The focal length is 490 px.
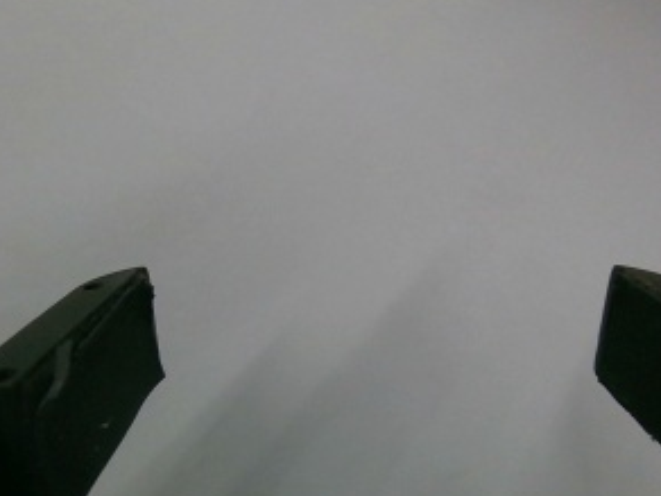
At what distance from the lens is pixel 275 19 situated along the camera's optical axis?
0.22m

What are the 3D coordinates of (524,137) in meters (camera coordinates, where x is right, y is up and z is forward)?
(0.076, 0.044, 0.194)

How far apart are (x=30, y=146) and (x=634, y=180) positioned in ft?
0.72

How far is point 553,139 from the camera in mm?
195

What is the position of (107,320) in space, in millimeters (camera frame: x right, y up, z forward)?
(-35, -11, 76)

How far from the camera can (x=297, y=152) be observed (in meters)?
0.18

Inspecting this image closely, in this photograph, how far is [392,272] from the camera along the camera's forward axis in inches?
6.14

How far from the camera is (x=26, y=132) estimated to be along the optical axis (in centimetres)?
17.3

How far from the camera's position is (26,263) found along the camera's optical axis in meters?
0.15

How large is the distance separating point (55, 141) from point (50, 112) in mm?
15

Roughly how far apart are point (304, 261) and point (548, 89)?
0.14 m

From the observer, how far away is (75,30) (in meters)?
0.20

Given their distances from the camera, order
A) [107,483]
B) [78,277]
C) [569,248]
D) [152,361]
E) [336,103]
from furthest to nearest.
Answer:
[336,103] → [569,248] → [78,277] → [107,483] → [152,361]

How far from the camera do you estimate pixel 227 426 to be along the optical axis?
12.7cm

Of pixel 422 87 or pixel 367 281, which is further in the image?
pixel 422 87

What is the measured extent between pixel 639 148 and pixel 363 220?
4.74 inches

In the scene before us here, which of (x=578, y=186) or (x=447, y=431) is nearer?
(x=447, y=431)

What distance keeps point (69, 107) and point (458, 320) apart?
157 mm

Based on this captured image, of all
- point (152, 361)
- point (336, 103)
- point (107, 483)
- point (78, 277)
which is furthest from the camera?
point (336, 103)

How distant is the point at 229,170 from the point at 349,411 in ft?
0.30

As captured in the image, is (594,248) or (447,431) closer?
(447,431)

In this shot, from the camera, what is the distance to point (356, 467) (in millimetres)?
125

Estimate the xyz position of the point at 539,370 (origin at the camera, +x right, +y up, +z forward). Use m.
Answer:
(0.061, -0.036, 0.142)
